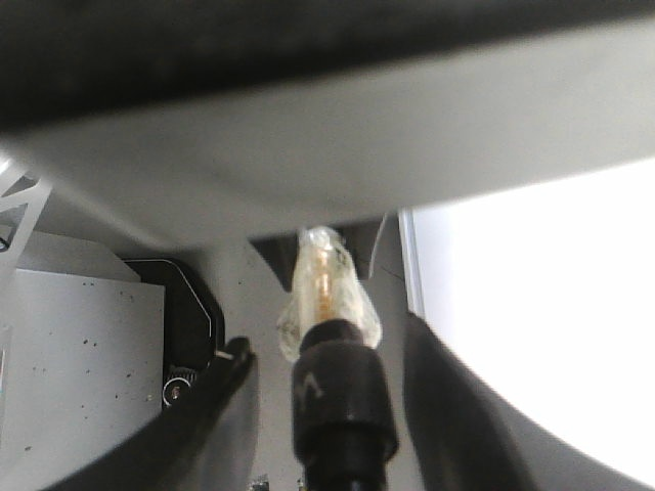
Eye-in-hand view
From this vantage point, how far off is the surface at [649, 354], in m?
Depth: 0.305 m.
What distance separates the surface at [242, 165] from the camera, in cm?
The depth is 6.7 cm.
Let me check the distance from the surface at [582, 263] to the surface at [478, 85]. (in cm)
Around 33.2 cm, point to point.
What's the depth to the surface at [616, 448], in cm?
It's about 31.2 cm away.
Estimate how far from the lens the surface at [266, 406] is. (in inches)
I'd estimate 42.4 in.
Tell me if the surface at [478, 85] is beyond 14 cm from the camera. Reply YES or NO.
NO.
